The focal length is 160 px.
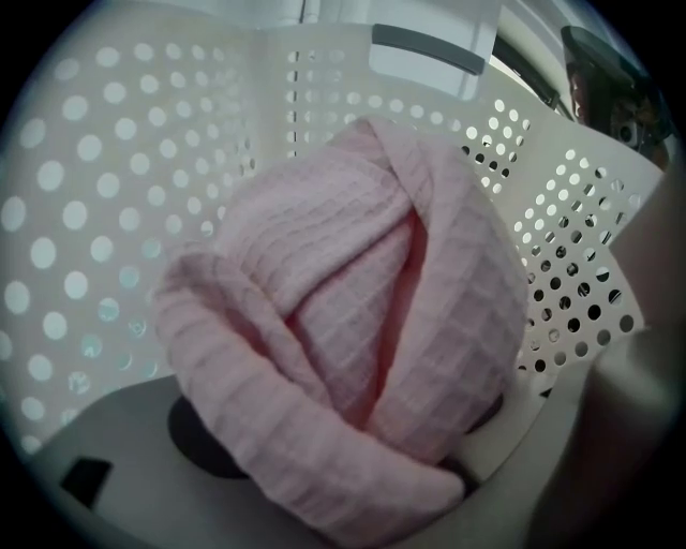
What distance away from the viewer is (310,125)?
45.3cm

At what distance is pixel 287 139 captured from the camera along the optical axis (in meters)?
0.487

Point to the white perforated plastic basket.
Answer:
(98,216)

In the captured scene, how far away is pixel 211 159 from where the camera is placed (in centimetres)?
44.9

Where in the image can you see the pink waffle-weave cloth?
[354,312]
